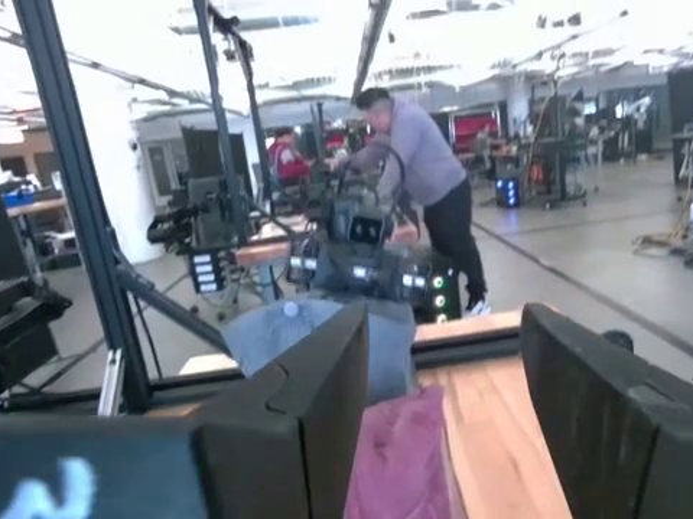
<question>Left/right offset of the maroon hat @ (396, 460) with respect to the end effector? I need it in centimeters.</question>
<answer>From here, 1.5 cm left.</answer>
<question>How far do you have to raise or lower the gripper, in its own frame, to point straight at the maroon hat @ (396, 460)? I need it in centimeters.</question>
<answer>Go 22.3 cm down.</answer>
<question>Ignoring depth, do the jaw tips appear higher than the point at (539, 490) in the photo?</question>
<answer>Yes.</answer>
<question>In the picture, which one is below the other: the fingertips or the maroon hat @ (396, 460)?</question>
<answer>In the picture, the maroon hat @ (396, 460) is below the fingertips.</answer>
